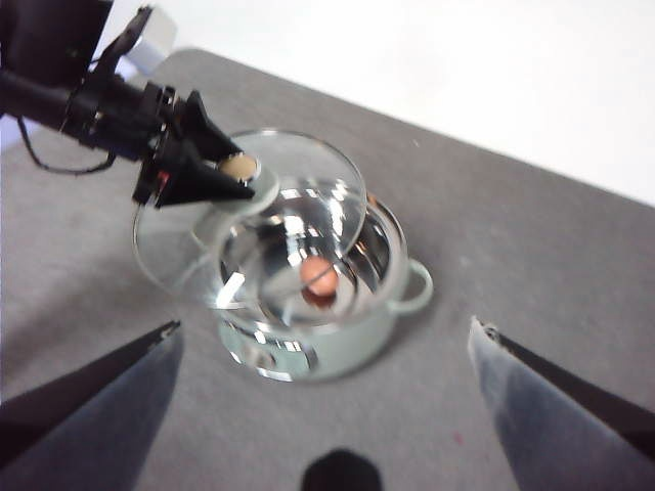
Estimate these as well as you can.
**Question:** For a two-finger grasp, how wide is the egg near (x=317, y=270) in cm? Leave out the unit.
**Answer:** 4.8

